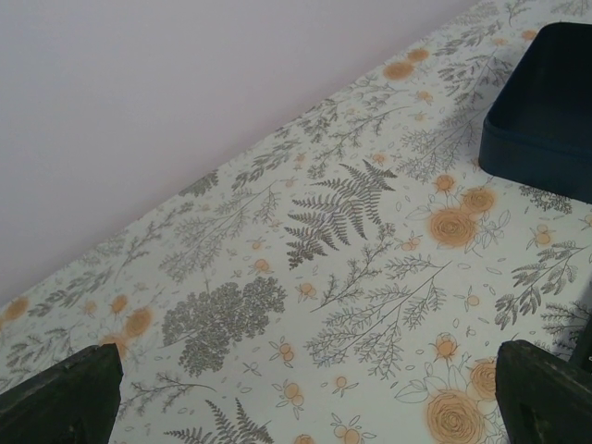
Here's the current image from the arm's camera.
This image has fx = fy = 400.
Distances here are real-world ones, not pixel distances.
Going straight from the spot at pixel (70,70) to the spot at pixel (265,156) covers 23 cm.
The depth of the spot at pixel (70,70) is 39 cm.
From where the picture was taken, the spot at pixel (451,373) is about 31 cm away.
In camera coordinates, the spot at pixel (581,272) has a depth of 33 cm.
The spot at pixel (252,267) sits 42 cm from the camera.
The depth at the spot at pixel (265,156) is 51 cm.
